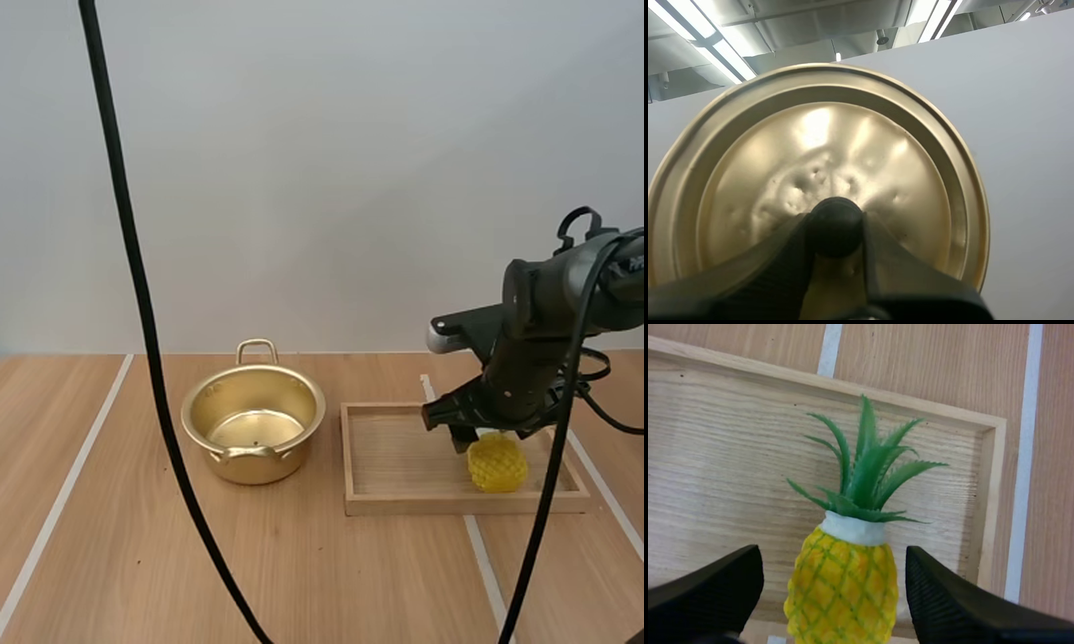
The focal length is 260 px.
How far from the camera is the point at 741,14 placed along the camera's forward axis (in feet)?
6.829

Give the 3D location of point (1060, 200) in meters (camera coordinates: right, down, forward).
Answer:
(0.316, 0.067, 0.414)

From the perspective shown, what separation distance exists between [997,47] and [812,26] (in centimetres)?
233.4

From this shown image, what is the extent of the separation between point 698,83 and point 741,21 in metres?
0.977

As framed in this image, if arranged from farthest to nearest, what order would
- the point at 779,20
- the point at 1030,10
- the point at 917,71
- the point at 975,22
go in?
the point at 975,22 → the point at 1030,10 → the point at 779,20 → the point at 917,71

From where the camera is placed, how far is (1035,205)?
16.20 inches

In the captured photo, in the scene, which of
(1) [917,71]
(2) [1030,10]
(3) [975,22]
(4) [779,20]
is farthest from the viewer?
(3) [975,22]

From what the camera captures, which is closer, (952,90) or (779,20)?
(952,90)

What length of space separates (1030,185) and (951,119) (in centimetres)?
16.8

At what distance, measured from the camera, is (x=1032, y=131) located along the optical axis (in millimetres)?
412

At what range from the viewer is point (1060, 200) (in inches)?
16.29

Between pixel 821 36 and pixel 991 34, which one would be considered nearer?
pixel 991 34

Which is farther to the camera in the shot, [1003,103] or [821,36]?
[821,36]

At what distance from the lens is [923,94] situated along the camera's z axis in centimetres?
40.1

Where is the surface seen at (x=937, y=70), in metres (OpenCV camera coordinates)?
(0.112, -0.139, 0.405)

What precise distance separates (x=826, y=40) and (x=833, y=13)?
458 mm

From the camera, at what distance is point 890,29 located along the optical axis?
267.0 cm

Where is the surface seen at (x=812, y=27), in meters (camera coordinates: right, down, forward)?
(-0.495, -1.229, 2.402)

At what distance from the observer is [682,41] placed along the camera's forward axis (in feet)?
6.829

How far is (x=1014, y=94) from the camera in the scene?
1.352ft

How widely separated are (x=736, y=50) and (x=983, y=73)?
2.788m

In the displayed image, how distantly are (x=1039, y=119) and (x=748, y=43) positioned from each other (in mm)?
2750

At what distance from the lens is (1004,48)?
1.359 ft
